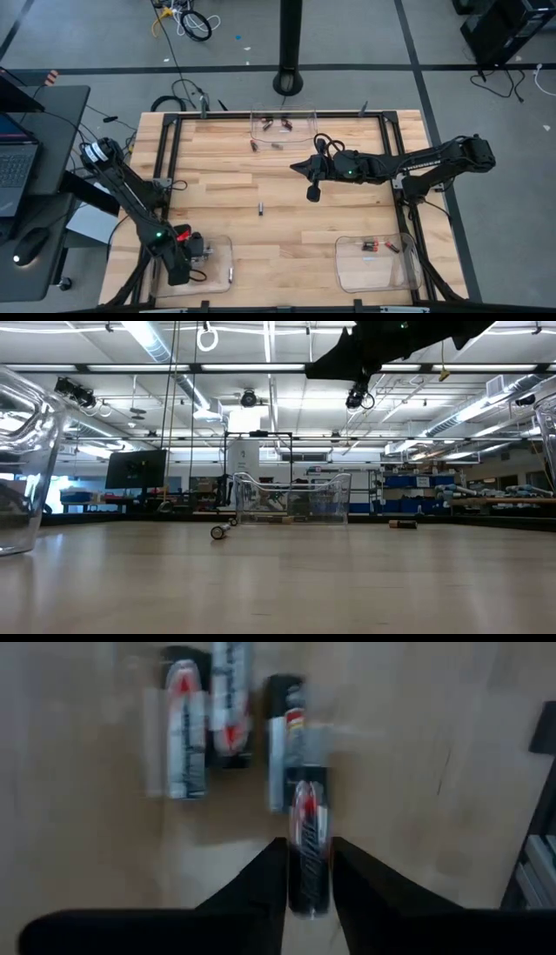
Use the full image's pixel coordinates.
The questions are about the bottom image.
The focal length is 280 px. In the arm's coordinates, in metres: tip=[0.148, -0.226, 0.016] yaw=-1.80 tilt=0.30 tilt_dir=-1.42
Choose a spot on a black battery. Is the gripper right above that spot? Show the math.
Black battery: at (307, 850)
Spot straight below the gripper: (305, 850)
Gap right in the picture ≈ -0.005 m
Gap up in the picture ≈ 0.006 m
Picture right, in the arm's axes = (cos(yaw), sin(yaw)) = (cos(-1.80), sin(-1.80)) = (-0.227, -0.974)
Picture up, in the arm's axes = (-sin(yaw), cos(yaw)) = (0.974, -0.227)
Move = gap right * picture right + gap up * picture up = -0.005 * (-0.227, -0.974) + 0.006 * (0.974, -0.227) = (0.007, 0.004) m
Target = tip + move = (0.148, -0.226) + (0.007, 0.004) = (0.155, -0.222) m
Distance to move = sqrt(0.007^2 + 0.004^2) = 0.008 m
Lined up (within 0.02 m)? 0.008 < 0.02, so yes
